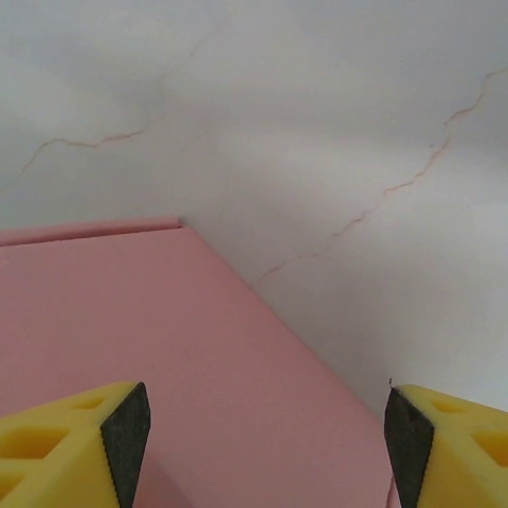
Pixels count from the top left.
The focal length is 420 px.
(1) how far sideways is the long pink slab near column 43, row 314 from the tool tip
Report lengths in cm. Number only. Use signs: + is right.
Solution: -6.4
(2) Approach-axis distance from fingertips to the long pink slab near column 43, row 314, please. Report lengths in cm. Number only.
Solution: 2.9
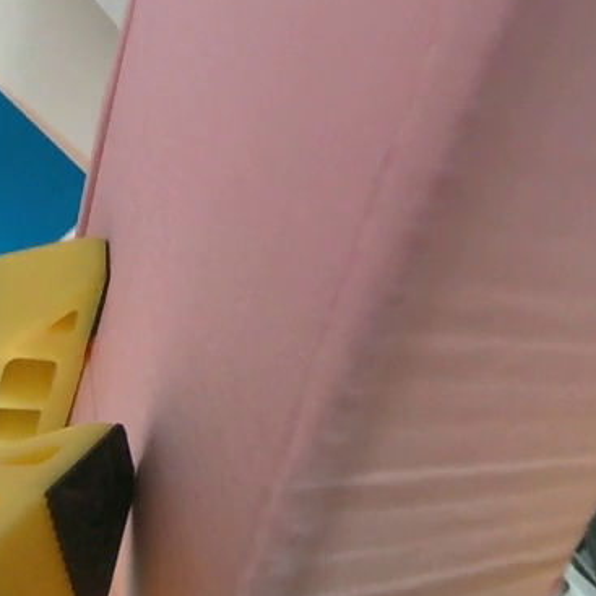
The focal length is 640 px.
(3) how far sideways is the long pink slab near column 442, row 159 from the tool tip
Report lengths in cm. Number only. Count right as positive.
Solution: 0.6
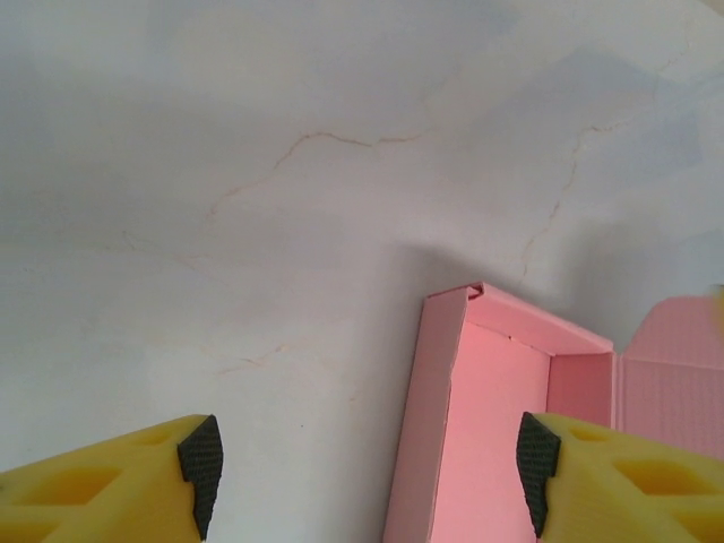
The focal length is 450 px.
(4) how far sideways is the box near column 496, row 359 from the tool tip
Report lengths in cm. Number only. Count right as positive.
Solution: 7.3
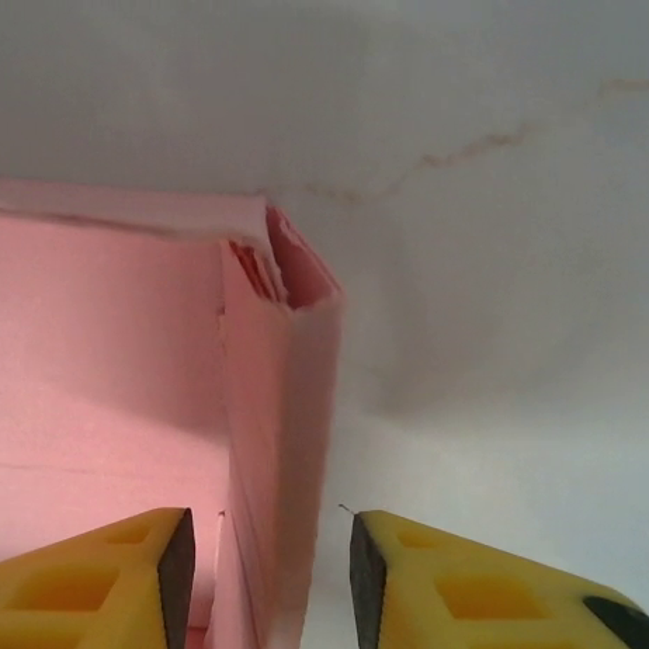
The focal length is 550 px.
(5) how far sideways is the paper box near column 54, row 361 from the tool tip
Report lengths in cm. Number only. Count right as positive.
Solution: -4.1
